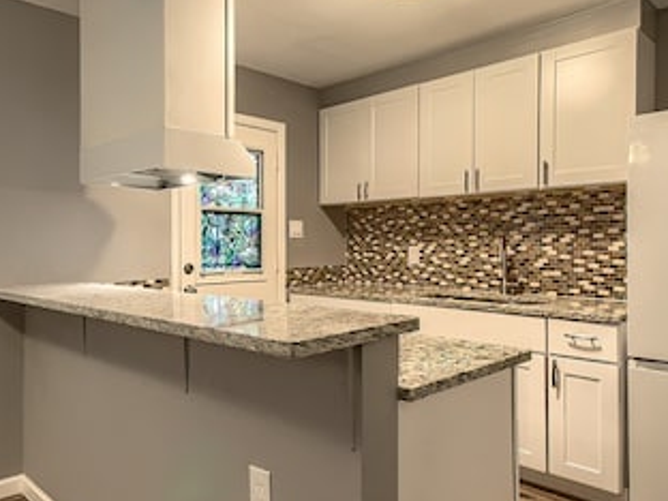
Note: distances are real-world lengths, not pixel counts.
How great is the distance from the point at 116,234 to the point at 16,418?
105cm

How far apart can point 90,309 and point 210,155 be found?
0.80 meters

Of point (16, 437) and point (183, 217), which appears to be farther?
point (183, 217)

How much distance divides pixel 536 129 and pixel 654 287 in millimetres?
1093

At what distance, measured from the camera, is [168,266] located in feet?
10.8

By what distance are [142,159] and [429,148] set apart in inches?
80.4

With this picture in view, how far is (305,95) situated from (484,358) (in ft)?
9.98

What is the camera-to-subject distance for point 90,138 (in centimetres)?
238

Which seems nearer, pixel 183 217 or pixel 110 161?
pixel 110 161

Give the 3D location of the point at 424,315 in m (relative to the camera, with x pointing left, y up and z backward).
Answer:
(-0.50, -0.36, -3.23)

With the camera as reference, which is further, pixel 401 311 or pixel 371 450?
pixel 401 311

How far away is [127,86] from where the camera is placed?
2171 millimetres

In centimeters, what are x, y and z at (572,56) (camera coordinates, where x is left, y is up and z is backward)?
(-124, 102, -295)

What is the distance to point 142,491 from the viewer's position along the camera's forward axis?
192 cm

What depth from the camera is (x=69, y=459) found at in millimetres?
2359

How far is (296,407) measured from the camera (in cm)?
138

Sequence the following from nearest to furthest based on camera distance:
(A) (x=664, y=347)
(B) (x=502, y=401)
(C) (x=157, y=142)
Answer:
(B) (x=502, y=401) → (C) (x=157, y=142) → (A) (x=664, y=347)

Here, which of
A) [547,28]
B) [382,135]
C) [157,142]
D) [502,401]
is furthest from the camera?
[382,135]

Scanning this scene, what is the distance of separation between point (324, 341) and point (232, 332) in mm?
208

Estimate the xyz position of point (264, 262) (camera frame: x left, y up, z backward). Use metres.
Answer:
(0.50, -0.07, -3.88)

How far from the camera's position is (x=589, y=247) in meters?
3.27

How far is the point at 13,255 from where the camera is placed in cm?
267

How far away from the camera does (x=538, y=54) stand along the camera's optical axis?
10.1 ft
